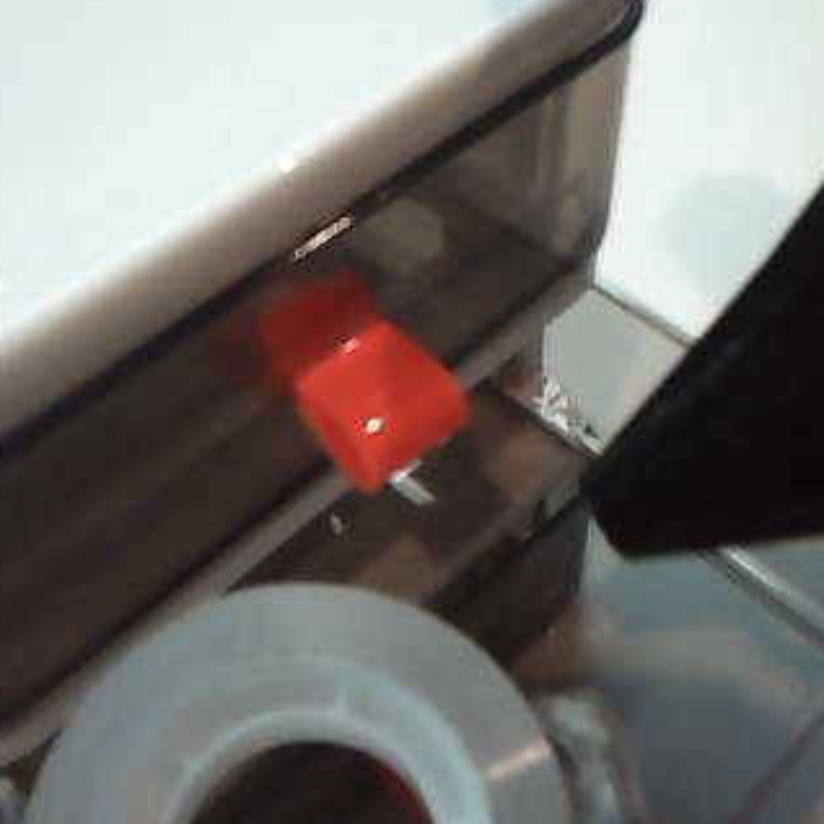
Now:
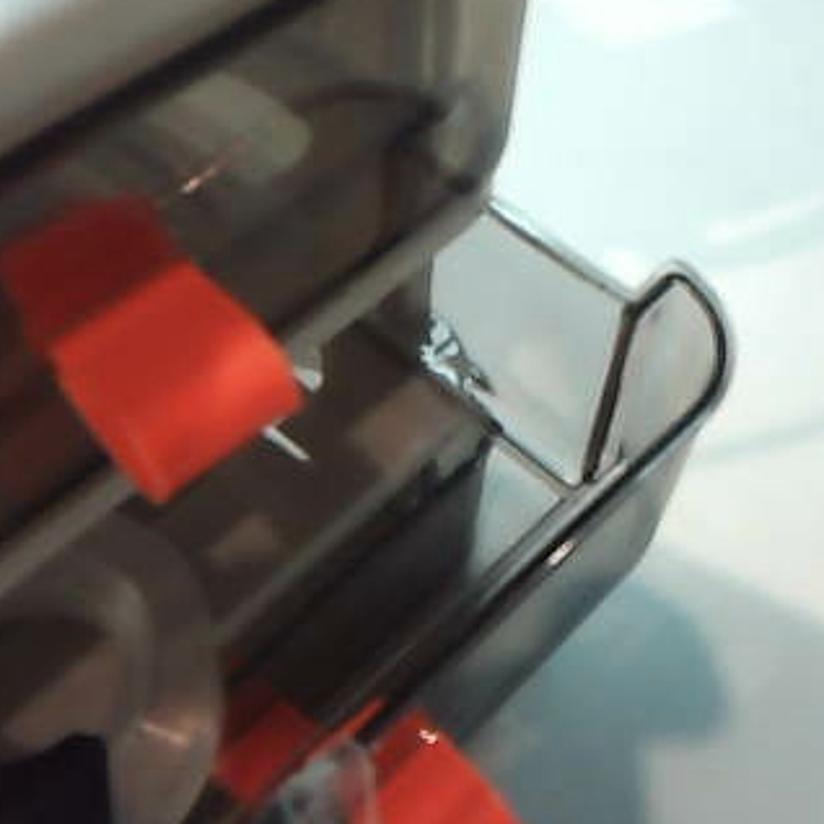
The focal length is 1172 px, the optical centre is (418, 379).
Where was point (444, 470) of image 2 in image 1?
[552, 508]
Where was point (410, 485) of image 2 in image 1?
[524, 520]
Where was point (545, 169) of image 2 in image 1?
[635, 251]
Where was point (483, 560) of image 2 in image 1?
[590, 585]
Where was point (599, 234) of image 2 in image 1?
[685, 307]
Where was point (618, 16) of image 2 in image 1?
[697, 116]
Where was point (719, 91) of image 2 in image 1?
[790, 180]
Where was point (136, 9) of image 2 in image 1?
[365, 149]
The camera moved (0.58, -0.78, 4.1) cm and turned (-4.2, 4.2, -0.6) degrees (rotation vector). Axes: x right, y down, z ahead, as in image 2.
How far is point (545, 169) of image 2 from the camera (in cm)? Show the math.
In image 1: (635, 251)
Lens distortion: small
With the camera's turn undone = (635, 251) rotated by (4.2, -4.2, 0.6) degrees = (551, 167)
Disparity in x = 551 − 545 = 6 px, too small to triangulate
Depth ≈ 29.8 cm
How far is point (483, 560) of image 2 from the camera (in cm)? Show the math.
In image 1: (590, 585)
Lens distortion: small
With the camera's turn undone = (590, 585) rotated by (4.2, -4.2, 0.6) degrees = (500, 497)
Disparity in y = 497 − 560 = -63 px
Pixels from centre = 497 − 379 = 118 px
Depth = (focal length × move down − pixels from centre × move ahead) ÷ disparity = (1172 × (-0.78) − 118 × 4.1) ÷ (-63) = (-914.16 − 483.8) ÷ (-63) = -1397.96 ÷ (-63) = 22.2 cm
